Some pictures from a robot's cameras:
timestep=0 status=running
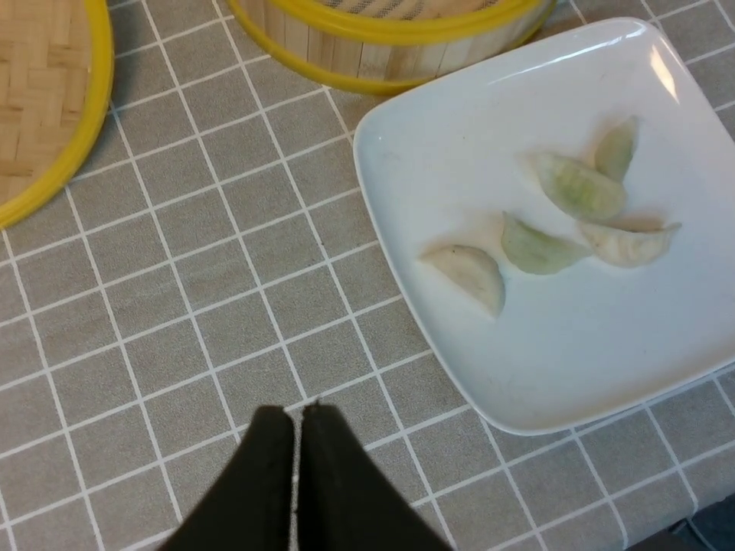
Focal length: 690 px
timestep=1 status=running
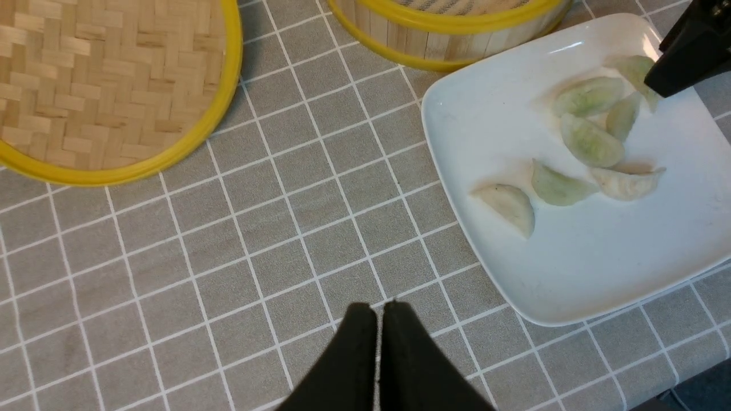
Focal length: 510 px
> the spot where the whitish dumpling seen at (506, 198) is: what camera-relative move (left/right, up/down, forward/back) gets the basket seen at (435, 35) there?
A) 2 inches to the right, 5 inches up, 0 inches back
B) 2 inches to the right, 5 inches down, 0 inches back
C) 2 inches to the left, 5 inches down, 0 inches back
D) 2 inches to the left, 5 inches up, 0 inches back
B) 2 inches to the right, 5 inches down, 0 inches back
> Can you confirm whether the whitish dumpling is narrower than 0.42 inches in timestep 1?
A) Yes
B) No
B) No
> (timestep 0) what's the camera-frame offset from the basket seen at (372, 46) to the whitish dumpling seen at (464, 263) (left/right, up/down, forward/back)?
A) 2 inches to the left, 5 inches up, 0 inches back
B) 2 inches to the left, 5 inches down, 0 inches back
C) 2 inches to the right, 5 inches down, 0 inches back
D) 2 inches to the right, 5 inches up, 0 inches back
C) 2 inches to the right, 5 inches down, 0 inches back
